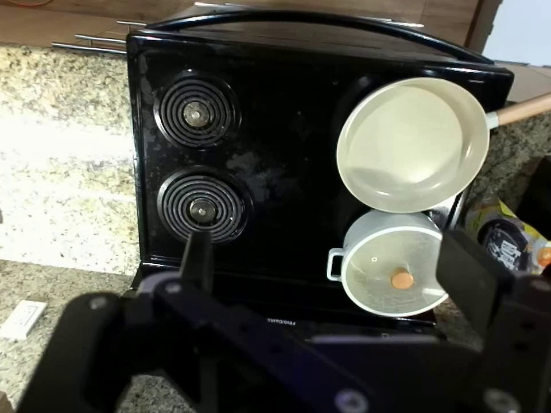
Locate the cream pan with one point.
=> (411, 138)
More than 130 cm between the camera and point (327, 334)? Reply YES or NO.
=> NO
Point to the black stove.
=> (282, 115)
